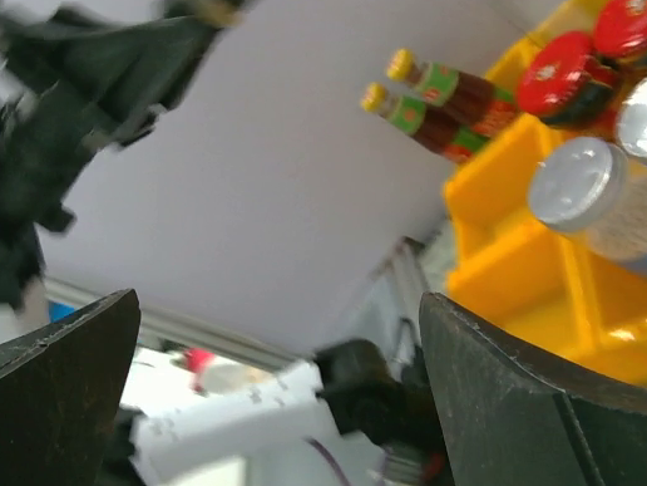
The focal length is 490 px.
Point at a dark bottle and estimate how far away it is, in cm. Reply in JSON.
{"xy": [483, 107], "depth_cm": 51.8}
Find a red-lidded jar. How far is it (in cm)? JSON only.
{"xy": [640, 32], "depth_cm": 30.2}
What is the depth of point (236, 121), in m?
0.644
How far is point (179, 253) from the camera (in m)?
0.754
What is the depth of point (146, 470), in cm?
46.7
